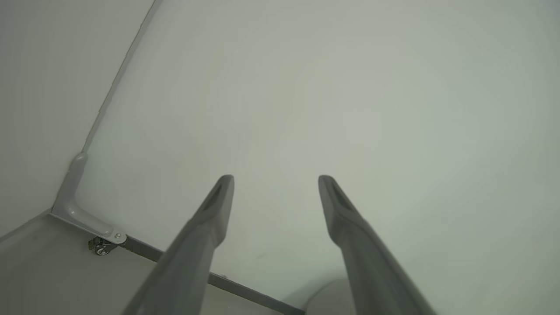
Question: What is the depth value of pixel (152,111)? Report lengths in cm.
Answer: 54.5 centimeters.

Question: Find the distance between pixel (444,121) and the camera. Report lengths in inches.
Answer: 24.4 inches.

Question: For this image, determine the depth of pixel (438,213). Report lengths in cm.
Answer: 71.2 centimeters.

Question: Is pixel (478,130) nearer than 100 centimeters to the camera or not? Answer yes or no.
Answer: Yes.

